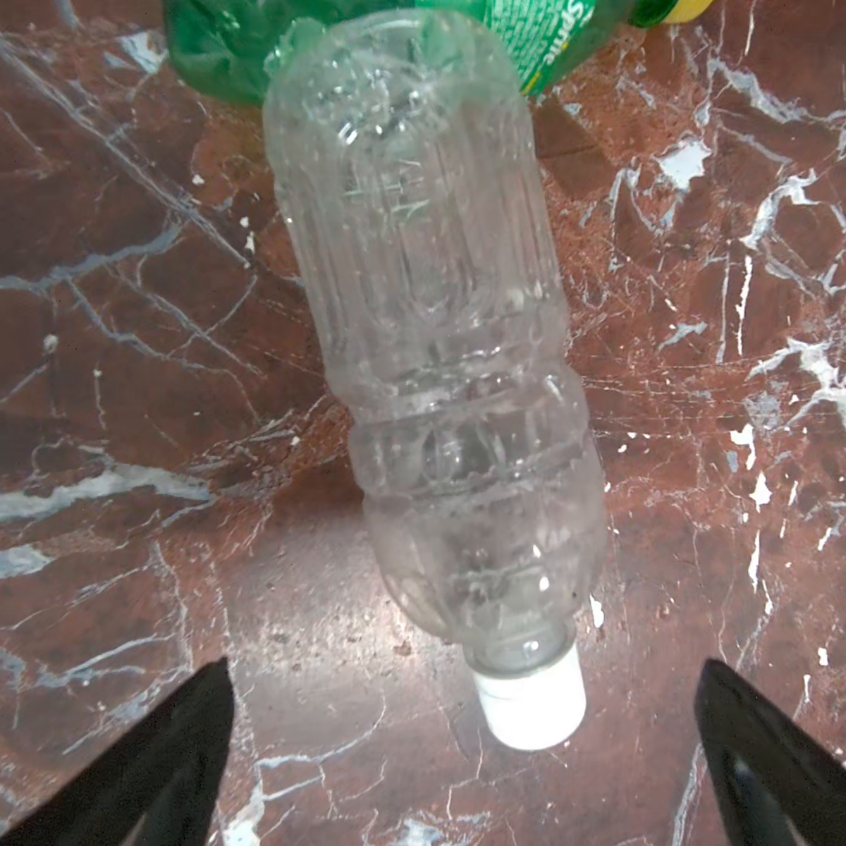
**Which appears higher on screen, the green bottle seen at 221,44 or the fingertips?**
The green bottle seen at 221,44

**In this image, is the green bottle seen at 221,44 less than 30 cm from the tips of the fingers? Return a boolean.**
True

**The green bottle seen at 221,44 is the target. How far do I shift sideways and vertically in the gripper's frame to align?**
Left by 5.1 cm, up by 11.0 cm

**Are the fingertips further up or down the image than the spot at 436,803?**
Up

